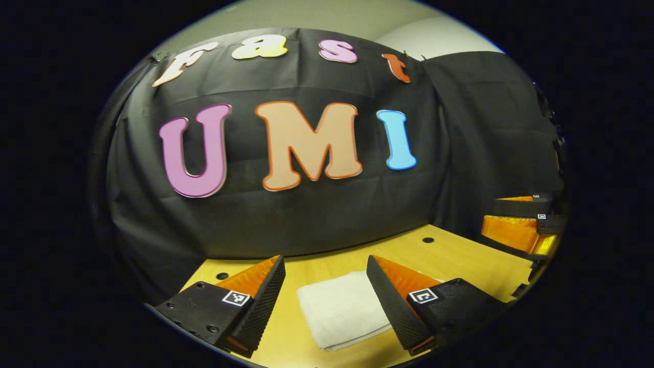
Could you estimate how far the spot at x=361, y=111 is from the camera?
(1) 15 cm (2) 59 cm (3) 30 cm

(2)

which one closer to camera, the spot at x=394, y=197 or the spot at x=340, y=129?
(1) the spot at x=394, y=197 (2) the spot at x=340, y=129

(2)

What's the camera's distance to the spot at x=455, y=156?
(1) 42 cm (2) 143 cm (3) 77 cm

(3)

